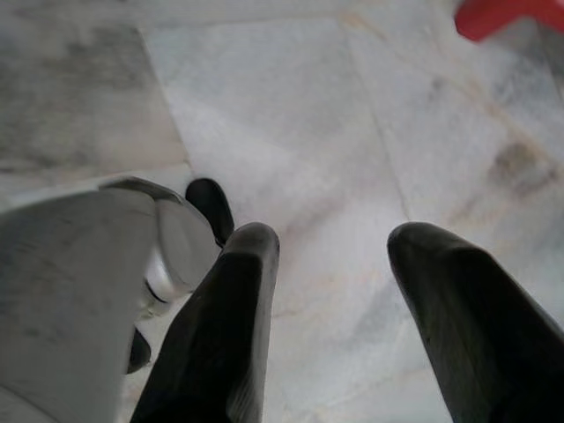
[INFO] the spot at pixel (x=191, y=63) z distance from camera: 59.8cm
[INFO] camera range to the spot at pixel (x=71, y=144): 59.6cm
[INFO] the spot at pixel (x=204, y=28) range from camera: 59.7cm
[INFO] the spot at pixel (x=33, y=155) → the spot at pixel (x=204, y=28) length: 35.6cm
